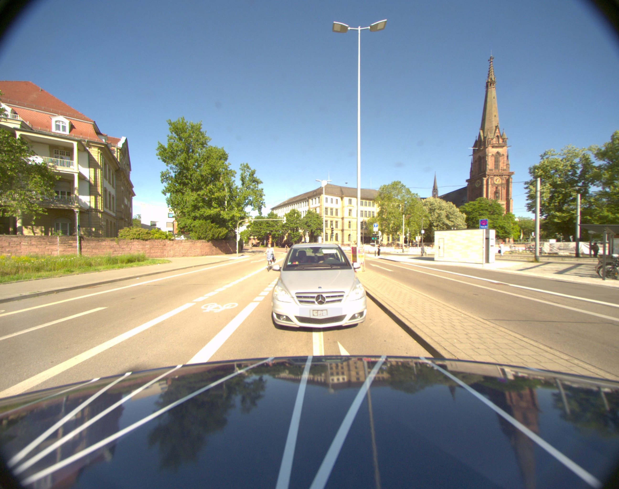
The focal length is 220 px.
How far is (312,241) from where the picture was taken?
7132 cm

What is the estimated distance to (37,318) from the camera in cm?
554

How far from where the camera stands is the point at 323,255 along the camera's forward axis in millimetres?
5316

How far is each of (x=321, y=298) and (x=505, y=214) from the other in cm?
10442

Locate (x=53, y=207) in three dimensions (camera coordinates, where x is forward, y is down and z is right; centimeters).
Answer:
(2560, -462, -3028)

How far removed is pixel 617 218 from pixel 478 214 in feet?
156

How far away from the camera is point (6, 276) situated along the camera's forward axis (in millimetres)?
10100

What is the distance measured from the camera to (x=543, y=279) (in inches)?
401

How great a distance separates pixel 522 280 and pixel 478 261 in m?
7.93

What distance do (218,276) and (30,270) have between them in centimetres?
908

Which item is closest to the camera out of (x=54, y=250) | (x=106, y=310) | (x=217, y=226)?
(x=106, y=310)

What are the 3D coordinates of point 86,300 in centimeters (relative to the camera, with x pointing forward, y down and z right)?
(734, 181, -758)

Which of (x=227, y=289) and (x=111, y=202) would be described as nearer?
(x=227, y=289)

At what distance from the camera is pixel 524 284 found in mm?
9342

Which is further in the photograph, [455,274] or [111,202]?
[111,202]

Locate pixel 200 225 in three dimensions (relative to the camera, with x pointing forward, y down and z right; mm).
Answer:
(30389, -2989, -15353)

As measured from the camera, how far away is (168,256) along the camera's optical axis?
26052mm

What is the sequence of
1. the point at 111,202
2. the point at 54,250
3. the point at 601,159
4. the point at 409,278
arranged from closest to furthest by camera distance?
the point at 409,278 < the point at 54,250 < the point at 111,202 < the point at 601,159

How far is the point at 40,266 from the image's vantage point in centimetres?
1135

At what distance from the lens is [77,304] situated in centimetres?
679

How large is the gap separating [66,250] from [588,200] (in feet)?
226

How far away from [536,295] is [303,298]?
881 cm

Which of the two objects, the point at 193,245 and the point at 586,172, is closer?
the point at 193,245
